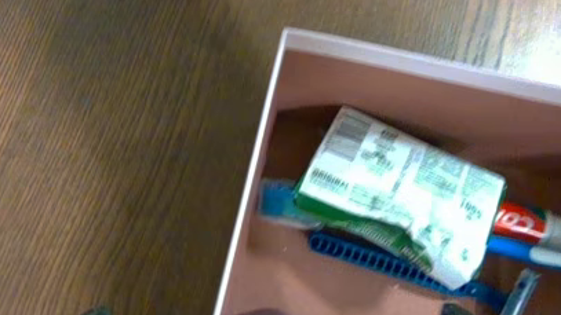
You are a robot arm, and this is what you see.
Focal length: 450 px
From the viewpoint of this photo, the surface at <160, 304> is 23.3 centimeters away.
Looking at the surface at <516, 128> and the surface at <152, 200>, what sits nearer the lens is the surface at <516, 128>.
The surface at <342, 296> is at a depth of 23.4 centimeters.
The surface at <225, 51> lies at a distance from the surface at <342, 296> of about 15.9 centimeters.
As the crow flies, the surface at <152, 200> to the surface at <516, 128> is 19.1 centimeters.
